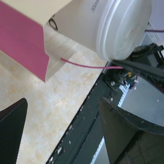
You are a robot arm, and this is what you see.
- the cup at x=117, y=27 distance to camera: 144 mm
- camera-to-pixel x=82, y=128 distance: 425 mm
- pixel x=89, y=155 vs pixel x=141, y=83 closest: pixel x=89, y=155
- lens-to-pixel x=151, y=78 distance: 161 mm
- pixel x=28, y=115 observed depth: 337 mm
